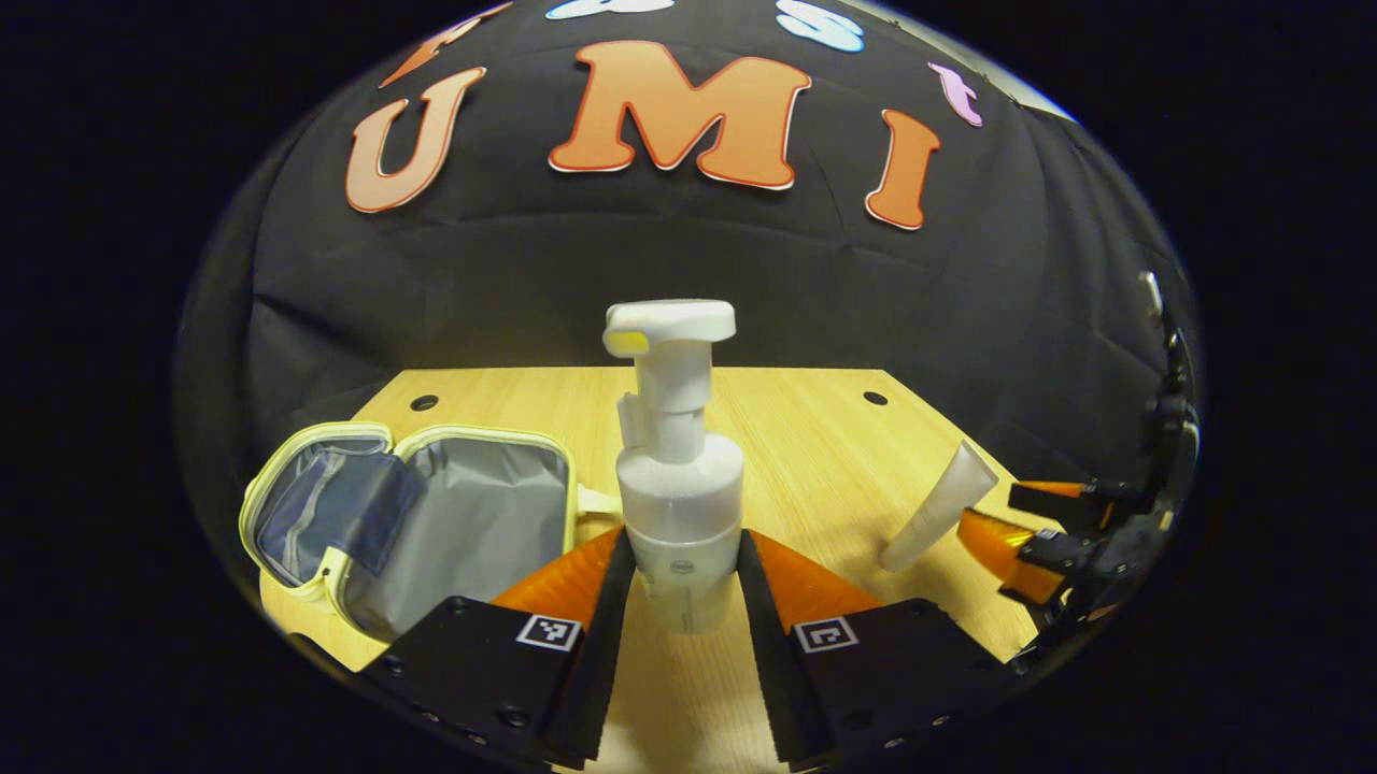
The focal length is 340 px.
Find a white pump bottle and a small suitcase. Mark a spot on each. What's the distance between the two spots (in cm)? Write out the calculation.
White pump bottle: pixel (682, 472), depth ≈ 10.2 cm
Small suitcase: pixel (430, 516), depth ≈ 29.0 cm
Difference across the image ≈ 32.0 cm
Depth difference = 29.0 - 10.2 = 18.8 cm
Total distance = √(difference across the image² + depth difference²) = √(32.0² + 18.8²) = 37.1 cm
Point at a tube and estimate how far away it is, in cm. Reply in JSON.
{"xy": [938, 506], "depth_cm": 22.3}
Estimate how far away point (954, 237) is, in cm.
47.5
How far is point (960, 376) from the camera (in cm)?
68.9
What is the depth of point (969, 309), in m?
0.573
